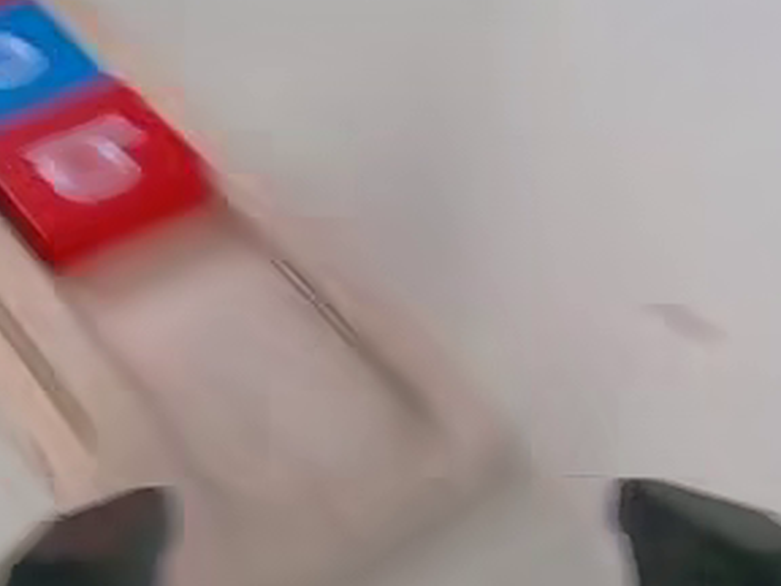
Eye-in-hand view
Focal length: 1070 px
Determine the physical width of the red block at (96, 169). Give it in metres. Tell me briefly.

Close to 0.032 meters.

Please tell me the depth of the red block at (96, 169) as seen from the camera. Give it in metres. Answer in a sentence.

The depth is 0.181 meters.

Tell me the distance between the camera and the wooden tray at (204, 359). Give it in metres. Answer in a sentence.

That's 0.168 meters.

